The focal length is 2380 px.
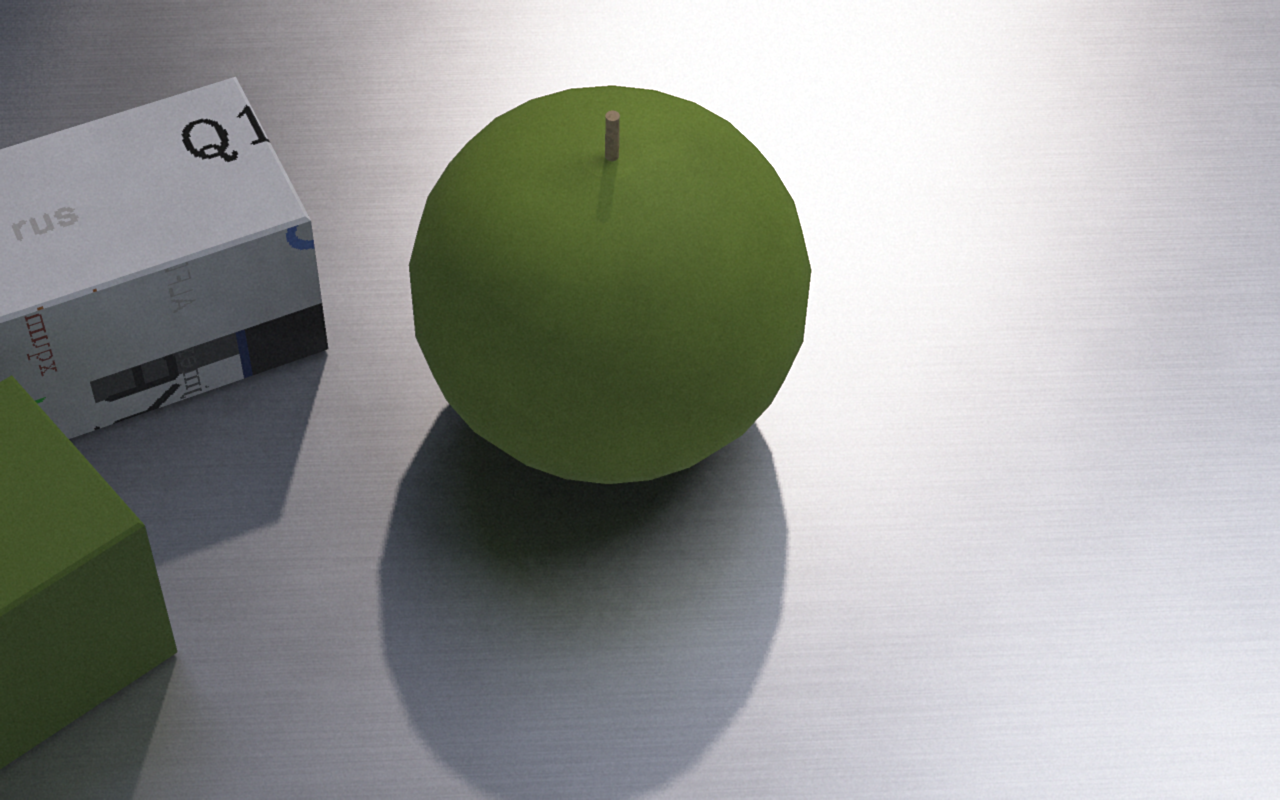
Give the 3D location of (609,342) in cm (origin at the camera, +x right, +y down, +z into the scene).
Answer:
(-0.5, -1.0, 41.4)

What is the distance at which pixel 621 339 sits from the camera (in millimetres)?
414

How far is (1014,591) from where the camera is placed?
0.451 m

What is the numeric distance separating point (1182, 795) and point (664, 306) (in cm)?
12.8

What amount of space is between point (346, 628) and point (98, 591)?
5.2 centimetres

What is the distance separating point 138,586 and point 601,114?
11.8 centimetres

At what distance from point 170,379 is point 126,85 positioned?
9.2 cm

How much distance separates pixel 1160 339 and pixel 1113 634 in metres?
0.074

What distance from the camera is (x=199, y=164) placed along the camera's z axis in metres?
0.459

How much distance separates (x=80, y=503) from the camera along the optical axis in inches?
16.04

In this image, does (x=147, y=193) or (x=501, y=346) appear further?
(x=147, y=193)

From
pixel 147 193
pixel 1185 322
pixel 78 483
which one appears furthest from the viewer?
pixel 1185 322

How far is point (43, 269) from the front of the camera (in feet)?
1.450

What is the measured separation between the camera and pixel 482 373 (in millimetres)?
425

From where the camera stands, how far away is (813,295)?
0.495 meters

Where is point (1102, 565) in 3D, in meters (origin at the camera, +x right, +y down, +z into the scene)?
(0.088, 0.032, 0.455)

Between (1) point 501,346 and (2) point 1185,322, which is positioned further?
(2) point 1185,322

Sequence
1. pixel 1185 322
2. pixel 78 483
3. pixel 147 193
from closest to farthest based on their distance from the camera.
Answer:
1. pixel 78 483
2. pixel 147 193
3. pixel 1185 322

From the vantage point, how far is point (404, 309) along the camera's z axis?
490 mm

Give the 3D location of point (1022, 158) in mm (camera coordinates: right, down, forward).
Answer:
(84, -53, 520)

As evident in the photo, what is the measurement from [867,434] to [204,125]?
0.473ft

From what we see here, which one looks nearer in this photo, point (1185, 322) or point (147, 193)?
point (147, 193)

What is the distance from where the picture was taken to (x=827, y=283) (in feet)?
1.630
